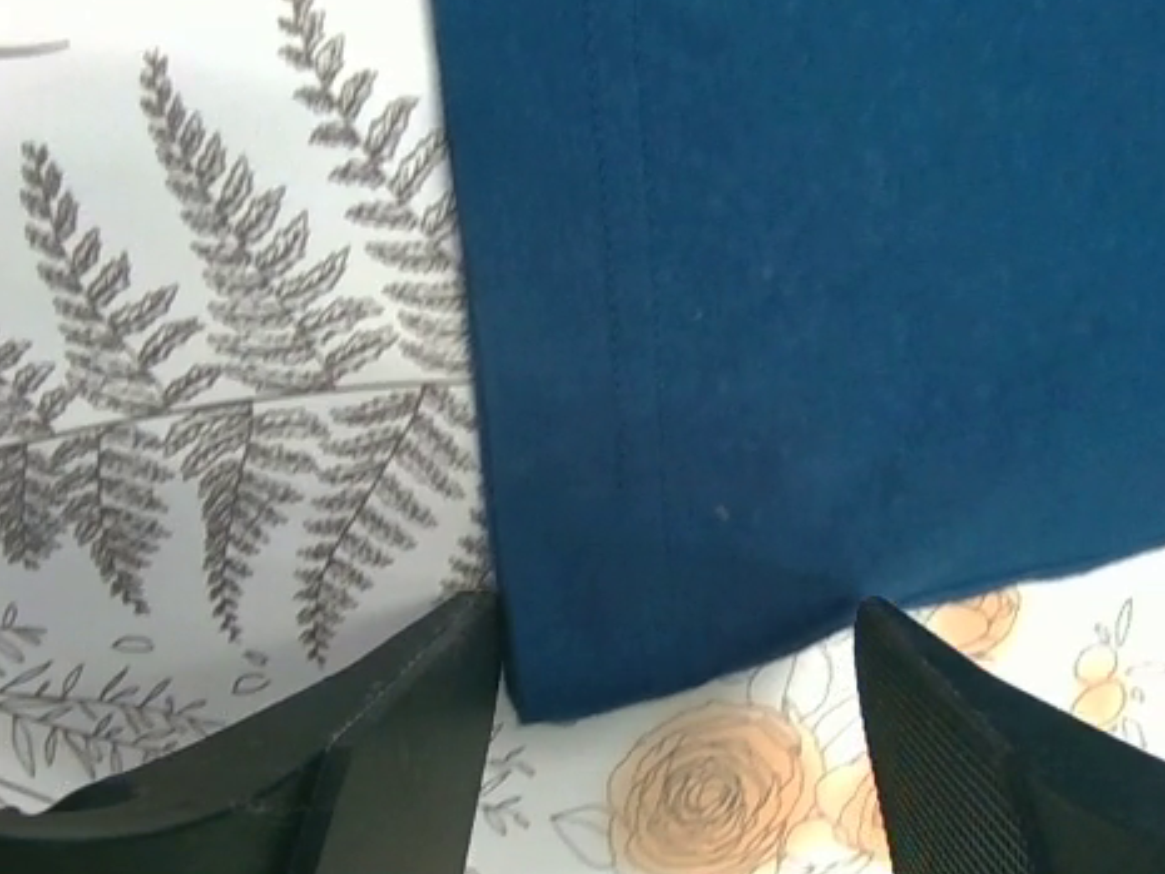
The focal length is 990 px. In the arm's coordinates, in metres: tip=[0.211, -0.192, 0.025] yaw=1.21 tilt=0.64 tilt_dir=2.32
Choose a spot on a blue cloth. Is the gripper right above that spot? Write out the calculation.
Blue cloth: at (938, 241)
Going straight down, the gripper lands at: (652, 598)
Error right in the picture ≈ 0.046 m
Error up in the picture ≈ 0.055 m
Picture right, in the arm's axes = (cos(yaw), sin(yaw)) = (cos(1.21), sin(1.21)) = (0.353, 0.936)
Picture up, in the arm's axes = (-sin(yaw), cos(yaw)) = (-0.936, 0.353)
Move = error right × picture right + error up × picture up = 0.046 × (0.353, 0.936) + 0.055 × (-0.936, 0.353) = (-0.035, 0.062) m
Target = tip + move = (0.211, -0.192) + (-0.035, 0.062) = (0.176, -0.130) m
Distance to move = √((-0.035)² + 0.062²) = 0.071 m
Lined up (within 0.02 m)? 0.071 ≥ 0.02, so no
